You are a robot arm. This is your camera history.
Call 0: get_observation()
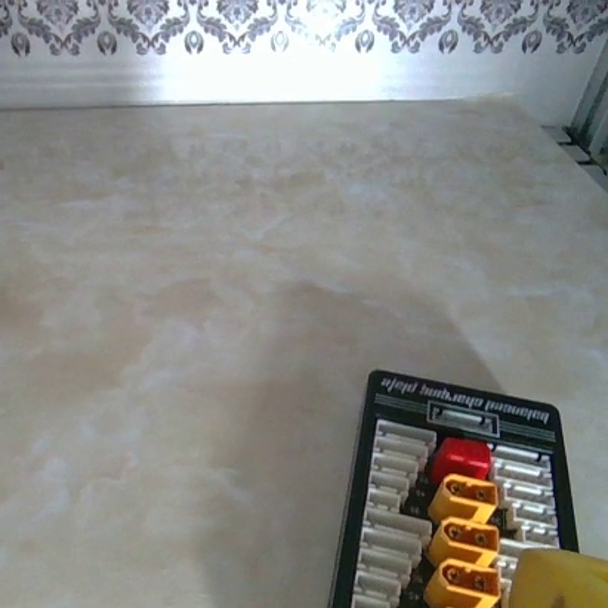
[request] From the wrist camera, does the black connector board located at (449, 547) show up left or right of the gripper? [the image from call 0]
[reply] right
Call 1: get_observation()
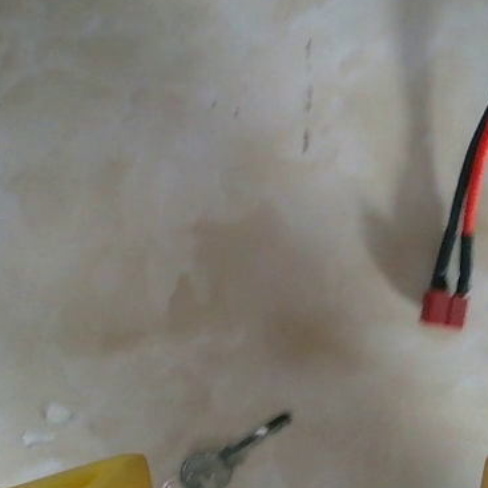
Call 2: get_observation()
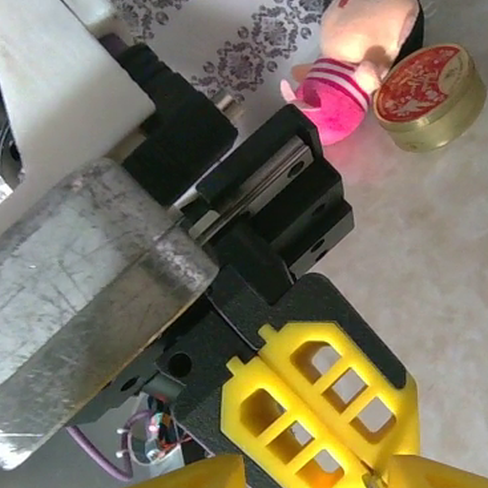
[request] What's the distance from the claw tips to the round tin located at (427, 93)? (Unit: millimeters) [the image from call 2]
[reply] approximately 433 millimeters
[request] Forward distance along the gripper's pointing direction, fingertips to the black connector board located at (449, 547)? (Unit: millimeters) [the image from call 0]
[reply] approximately 53 millimeters
